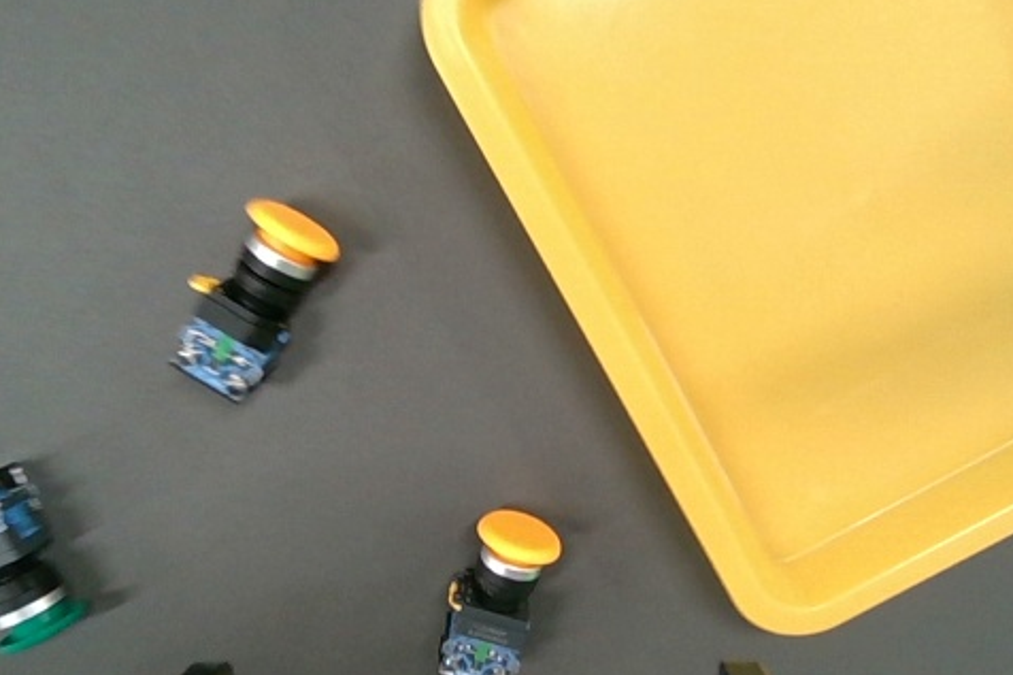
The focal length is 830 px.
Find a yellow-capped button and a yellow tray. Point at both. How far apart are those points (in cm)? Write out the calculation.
Yellow-capped button: at (516, 537), depth ≈ 37.0 cm
Yellow tray: at (837, 152), depth ≈ 35.0 cm
Offset across the image ≈ 21.6 cm
Depth offset = 37.0 − 35.0 = 2.0 cm
Distance = √(offset across the image² + depth offset²) = √(21.6² + 2.0²) = 21.7 cm
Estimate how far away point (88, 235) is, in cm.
35.2
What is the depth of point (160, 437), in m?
0.376
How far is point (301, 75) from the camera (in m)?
0.338
